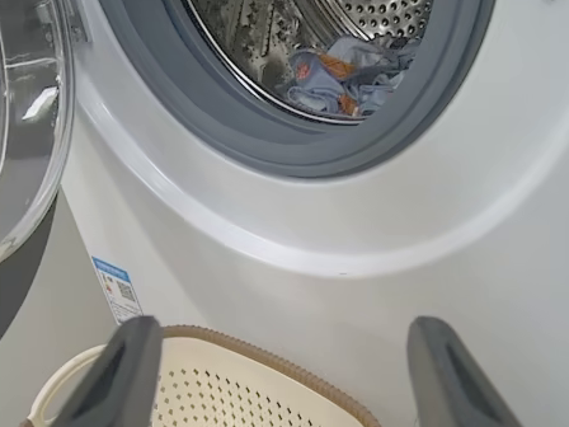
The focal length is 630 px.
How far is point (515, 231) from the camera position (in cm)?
35.6

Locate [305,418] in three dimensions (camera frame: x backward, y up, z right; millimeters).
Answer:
(-516, -170, 17)

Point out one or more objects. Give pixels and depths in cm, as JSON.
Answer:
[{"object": "blue-grey rubber gasket", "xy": [113, 18], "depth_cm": 48.4}, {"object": "clothes", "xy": [343, 78], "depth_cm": 54.8}]

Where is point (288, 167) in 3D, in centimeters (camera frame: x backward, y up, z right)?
(-46.4, 3.4, 0.3)

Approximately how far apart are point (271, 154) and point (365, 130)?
0.091 metres

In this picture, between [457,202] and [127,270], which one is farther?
[127,270]

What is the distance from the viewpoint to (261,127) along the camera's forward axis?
0.487m

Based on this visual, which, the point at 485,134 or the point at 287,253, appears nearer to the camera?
the point at 485,134

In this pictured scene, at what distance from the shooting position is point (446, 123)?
0.368m

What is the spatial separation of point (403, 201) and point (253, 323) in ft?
0.704

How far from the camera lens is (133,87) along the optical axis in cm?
51.8

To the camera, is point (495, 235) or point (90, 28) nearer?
point (495, 235)

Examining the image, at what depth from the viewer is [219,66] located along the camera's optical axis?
1.723ft

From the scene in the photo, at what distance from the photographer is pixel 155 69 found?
492mm

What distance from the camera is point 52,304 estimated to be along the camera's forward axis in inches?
33.19

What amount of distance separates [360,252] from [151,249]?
24.0 cm

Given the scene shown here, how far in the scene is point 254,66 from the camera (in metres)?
0.558

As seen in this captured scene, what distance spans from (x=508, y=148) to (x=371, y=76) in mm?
223
